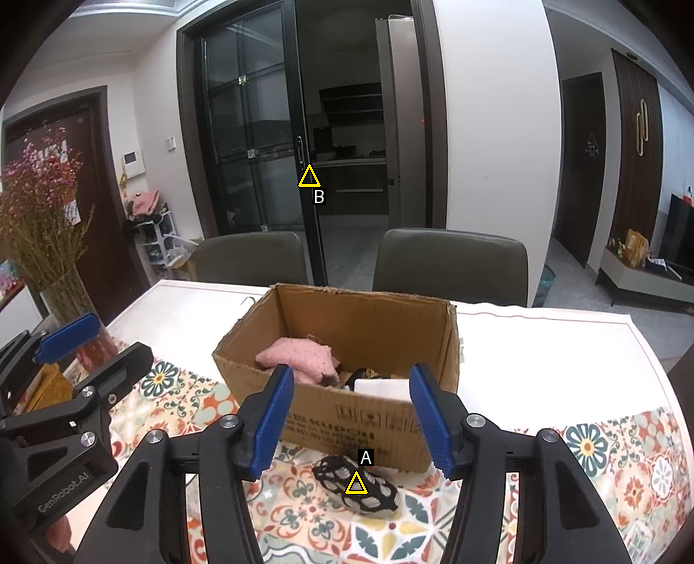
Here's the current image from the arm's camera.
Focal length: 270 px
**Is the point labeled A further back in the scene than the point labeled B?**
nope

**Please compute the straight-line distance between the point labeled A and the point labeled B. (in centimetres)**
I get 144.6 cm.

